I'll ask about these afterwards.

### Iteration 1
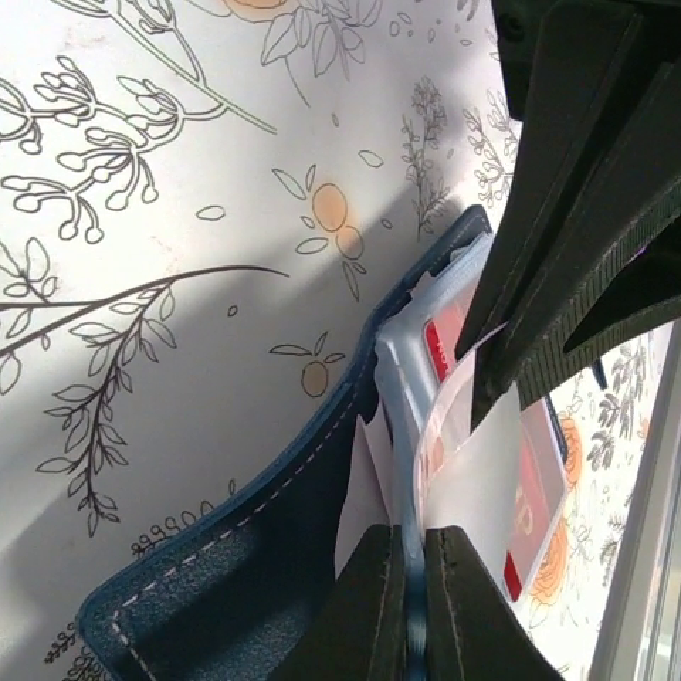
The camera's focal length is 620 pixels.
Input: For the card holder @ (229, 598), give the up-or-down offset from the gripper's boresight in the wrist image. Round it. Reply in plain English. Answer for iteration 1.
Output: Offset is 1 cm down.

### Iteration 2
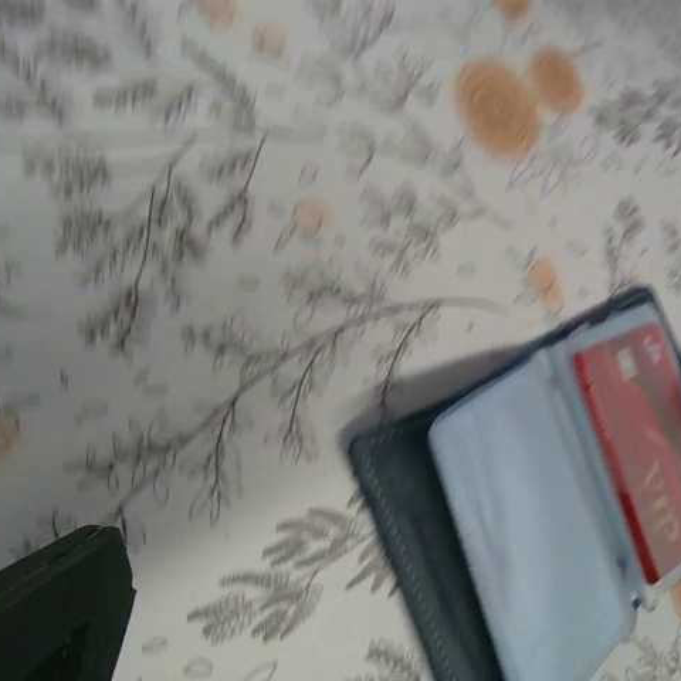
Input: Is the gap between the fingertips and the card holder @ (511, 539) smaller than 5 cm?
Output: No.
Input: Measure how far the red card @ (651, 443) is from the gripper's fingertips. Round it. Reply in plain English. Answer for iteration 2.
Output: approx 16 cm
